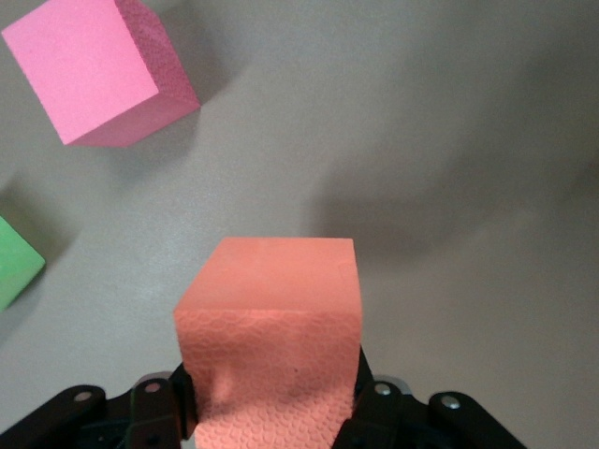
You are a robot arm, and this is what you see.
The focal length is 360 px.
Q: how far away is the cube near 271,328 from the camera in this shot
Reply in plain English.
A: 11 cm.
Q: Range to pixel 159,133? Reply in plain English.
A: Its depth is about 24 cm.
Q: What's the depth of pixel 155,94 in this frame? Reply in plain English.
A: 18 cm from the camera.
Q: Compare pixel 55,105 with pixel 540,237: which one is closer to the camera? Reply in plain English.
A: Pretty sure it's pixel 55,105.
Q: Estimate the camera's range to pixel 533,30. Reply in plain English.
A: The camera is 20 cm from pixel 533,30.
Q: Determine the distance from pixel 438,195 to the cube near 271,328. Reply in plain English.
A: 16 cm
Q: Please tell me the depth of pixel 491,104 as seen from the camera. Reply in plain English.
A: 21 cm or so.
